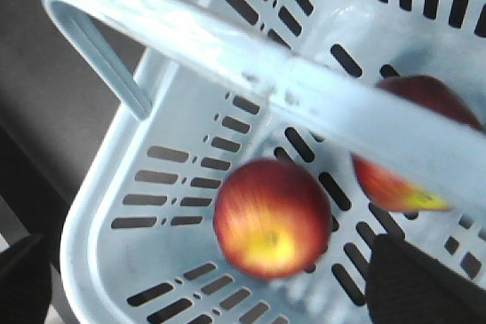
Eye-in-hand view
Q1. Setting something down next to the handle but not between the apple and the handle, which side of the handle should it go, left or right?
A1. right

Q2. If the right half of the photo were blacked out, could you still see the handle?
A2. no

Q3. Which would a tape measure from the camera show a bigger reading for, the handle or the apple?
A3. the apple

Q4. Which wording, farther from or closer to, turns 'the apple is ___ the lens than the handle' into a correct statement?
A4. farther from

Q5. In a NumPy image array indexed as img[row, col] with row 0 at the top, is the row index of the handle larger than that of the apple?
A5. no

